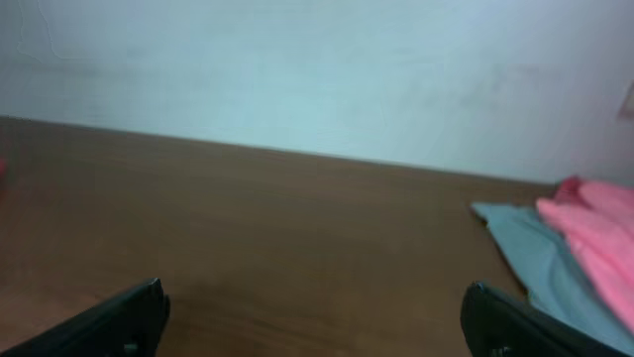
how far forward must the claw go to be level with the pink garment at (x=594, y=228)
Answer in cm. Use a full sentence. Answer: The along-axis distance from the fingertips to the pink garment at (x=594, y=228) works out to 25.6 cm.
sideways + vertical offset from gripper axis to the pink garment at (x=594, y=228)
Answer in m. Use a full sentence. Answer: The gripper should go 0.338 m to the right and 0.145 m down.
